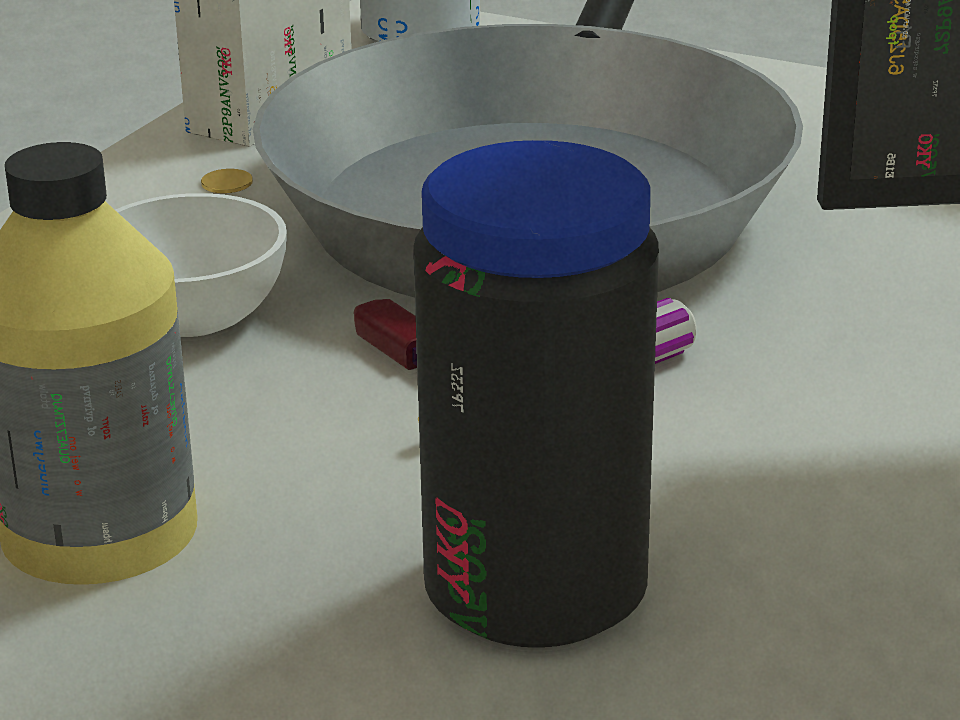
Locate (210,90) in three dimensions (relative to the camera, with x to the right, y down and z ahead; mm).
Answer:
(-130, -130, 980)

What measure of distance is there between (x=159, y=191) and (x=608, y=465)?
398 millimetres

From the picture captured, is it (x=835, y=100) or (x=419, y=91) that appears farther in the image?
(x=419, y=91)

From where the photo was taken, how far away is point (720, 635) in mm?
642

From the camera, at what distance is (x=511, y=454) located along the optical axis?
59.7 cm

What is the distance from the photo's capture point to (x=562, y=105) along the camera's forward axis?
994mm

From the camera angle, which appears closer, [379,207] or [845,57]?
[845,57]

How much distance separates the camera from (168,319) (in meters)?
0.65

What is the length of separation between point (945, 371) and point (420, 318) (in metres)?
0.27

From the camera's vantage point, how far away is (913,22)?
683mm

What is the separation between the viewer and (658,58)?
3.208 ft

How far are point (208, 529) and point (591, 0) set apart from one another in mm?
425

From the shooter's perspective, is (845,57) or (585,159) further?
(845,57)

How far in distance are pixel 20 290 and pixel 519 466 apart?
164mm

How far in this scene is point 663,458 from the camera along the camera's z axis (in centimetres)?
73.3

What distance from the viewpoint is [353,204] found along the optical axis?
91.6 cm

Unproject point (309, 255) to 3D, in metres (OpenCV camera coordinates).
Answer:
(-0.074, -0.045, 0.880)
